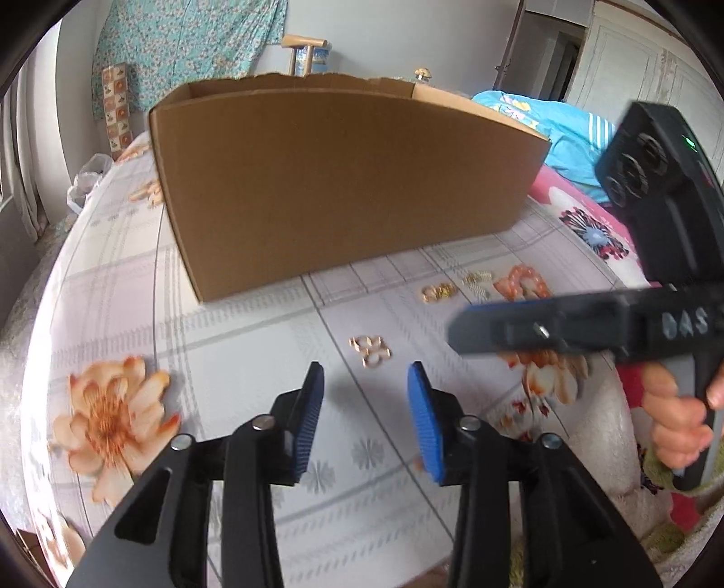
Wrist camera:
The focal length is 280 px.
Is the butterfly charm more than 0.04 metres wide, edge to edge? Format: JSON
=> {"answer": false}
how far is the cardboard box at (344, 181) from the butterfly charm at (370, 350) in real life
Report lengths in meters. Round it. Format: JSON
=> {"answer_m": 0.09}
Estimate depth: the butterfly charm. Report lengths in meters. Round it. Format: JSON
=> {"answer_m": 0.15}
